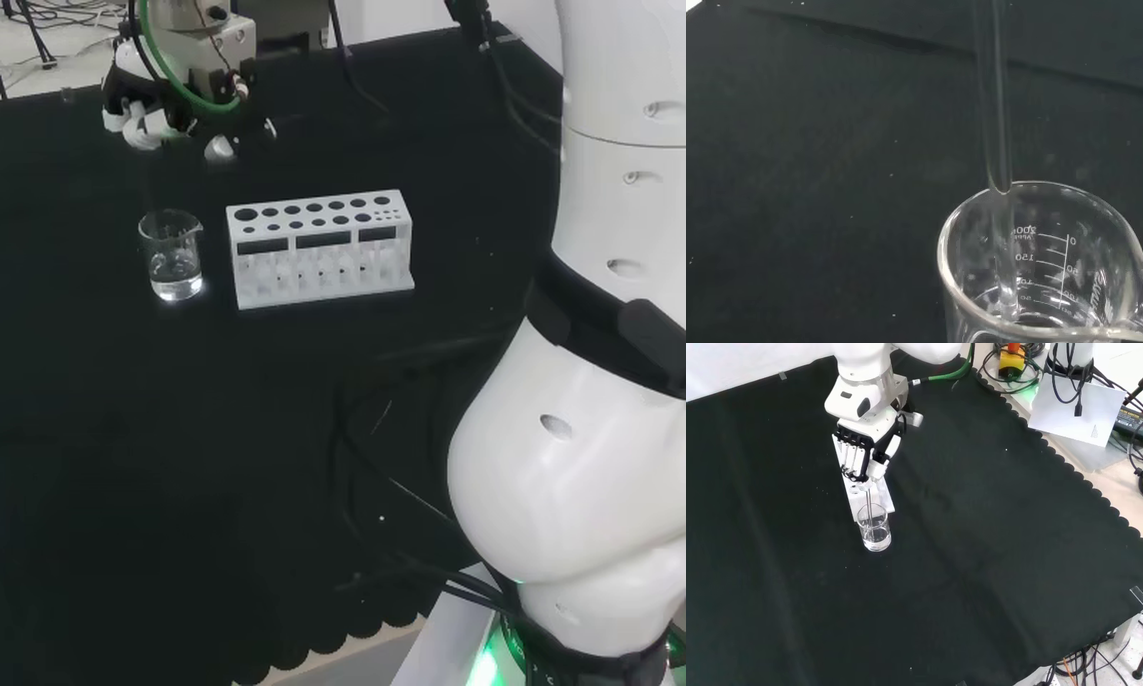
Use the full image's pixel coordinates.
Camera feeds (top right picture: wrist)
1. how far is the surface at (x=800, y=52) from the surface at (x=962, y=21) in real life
133mm.
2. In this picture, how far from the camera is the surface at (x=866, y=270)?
334mm.
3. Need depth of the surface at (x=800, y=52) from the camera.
496mm.
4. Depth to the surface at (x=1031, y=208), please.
244mm.
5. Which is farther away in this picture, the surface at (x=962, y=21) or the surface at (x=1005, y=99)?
The surface at (x=962, y=21).
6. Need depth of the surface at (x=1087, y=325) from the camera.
260mm.
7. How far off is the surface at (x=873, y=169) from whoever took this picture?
391mm.
